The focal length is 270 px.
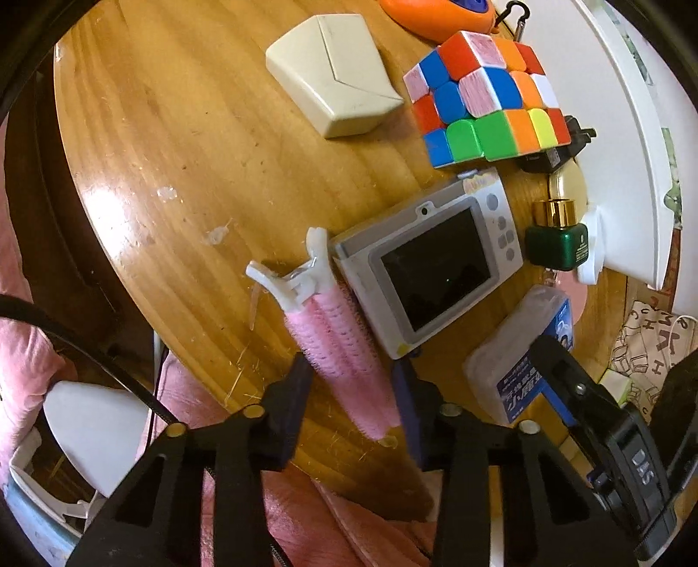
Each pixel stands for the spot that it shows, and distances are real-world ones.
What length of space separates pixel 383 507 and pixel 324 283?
0.21 meters

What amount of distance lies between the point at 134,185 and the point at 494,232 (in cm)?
16.5

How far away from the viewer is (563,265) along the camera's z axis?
0.402 ft

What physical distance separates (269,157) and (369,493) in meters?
0.23

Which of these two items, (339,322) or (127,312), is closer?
(339,322)

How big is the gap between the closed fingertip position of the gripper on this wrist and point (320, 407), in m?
0.03

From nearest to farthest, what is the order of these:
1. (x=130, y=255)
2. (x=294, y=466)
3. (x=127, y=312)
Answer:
(x=130, y=255)
(x=294, y=466)
(x=127, y=312)

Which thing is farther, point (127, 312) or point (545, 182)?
point (127, 312)

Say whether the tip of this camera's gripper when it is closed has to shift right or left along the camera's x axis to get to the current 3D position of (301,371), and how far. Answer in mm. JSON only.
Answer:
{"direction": "left", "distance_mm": 20}

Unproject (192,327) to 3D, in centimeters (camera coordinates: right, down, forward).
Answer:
(-7.1, 1.6, 10.6)

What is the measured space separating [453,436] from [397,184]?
0.11m

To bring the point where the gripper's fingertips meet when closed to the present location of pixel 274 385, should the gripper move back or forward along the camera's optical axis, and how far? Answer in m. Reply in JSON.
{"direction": "back", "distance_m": 0.035}

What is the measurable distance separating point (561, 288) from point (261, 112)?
21.5 centimetres

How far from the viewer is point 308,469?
0.468 feet

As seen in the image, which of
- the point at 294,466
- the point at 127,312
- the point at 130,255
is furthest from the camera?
the point at 127,312

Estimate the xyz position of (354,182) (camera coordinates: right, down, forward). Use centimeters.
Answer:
(0.2, -4.9, 11.2)

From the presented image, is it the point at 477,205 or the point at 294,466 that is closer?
the point at 477,205

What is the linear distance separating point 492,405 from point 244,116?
0.21m

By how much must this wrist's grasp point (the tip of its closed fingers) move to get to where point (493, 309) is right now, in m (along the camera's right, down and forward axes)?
(0.091, -0.023, 0.023)

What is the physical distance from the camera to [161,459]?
0.05 metres

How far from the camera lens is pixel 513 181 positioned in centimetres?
13.7

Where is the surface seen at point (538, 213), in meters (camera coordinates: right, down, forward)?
(0.122, -0.051, 0.137)

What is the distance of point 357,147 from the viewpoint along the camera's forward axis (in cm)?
10.9

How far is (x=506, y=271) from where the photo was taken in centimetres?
11.7

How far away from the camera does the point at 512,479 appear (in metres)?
0.05

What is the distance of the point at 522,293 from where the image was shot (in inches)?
6.26

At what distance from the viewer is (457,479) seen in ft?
0.16
